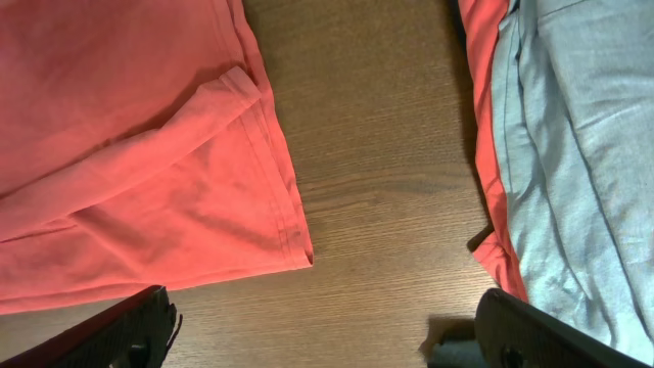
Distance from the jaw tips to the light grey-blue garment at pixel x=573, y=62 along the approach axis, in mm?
Approximately 134 millimetres.
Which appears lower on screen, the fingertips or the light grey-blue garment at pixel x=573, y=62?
The fingertips.
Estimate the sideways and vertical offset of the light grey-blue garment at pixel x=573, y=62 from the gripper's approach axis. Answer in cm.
14.6 centimetres to the right, 5.5 centimetres up.
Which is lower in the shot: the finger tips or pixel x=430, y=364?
Pixel x=430, y=364.
